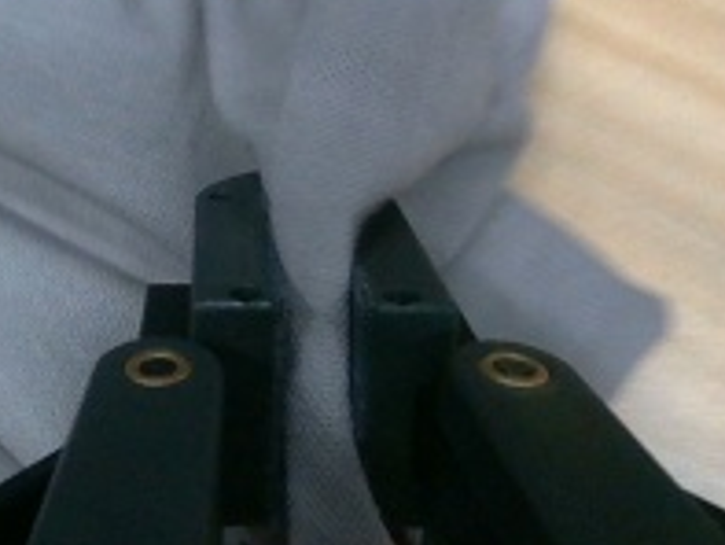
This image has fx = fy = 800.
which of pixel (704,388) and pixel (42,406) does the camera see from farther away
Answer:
Pixel (704,388).
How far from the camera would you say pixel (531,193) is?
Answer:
12.7cm.
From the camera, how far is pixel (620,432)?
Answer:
6.9cm.
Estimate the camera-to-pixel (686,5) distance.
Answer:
15.2cm.
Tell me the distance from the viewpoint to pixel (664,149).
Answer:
14.1cm.
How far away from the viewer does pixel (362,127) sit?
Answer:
9.8cm.
